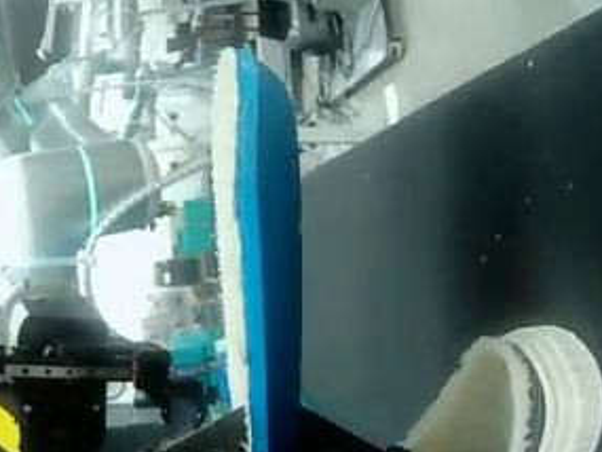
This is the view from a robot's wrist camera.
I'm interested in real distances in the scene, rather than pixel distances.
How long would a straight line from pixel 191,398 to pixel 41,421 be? 106 mm
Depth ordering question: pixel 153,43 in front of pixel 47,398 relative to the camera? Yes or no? No
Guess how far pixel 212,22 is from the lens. 3222 mm
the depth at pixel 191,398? 256 mm
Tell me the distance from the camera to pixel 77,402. 246 mm
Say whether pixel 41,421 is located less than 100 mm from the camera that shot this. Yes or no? No
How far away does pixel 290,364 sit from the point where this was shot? 76 mm
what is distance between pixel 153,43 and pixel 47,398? 3678 mm
